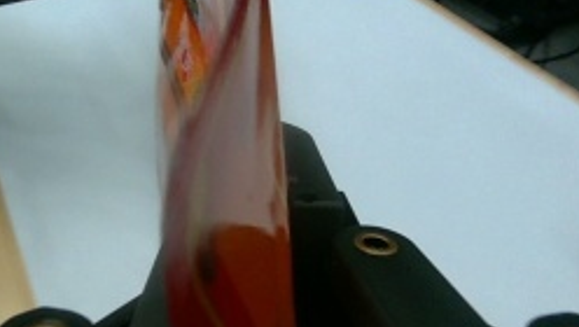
Input: What's the distance to the spot at pixel column 526, row 45 from the camera position? Answer in cm. Round it.
Output: 177 cm
Input: how far is the spot at pixel column 423, row 106 from the spot at pixel column 447, row 274 in real life
Answer in cm. Round it.
Output: 18 cm
Input: From this vantage point, how far off is the spot at pixel column 423, row 106? Answer in cm. Round it.
Output: 49 cm
Input: Check which of the spot at pixel column 57, row 262 and the spot at pixel column 549, row 157 is farther from the camera.
Output: the spot at pixel column 549, row 157
Input: Report the point-to-point distance between the spot at pixel column 549, row 157 and the spot at pixel column 526, row 45. Answer in cm. Round it.
Output: 147 cm
Input: Kindly provide the distance between the spot at pixel column 57, row 262 and the spot at pixel column 549, row 272. Answer in cm. Round it.
Output: 34 cm
Input: Pick the nearer of the spot at pixel column 82, row 71 and the spot at pixel column 549, row 272.
Output: the spot at pixel column 549, row 272
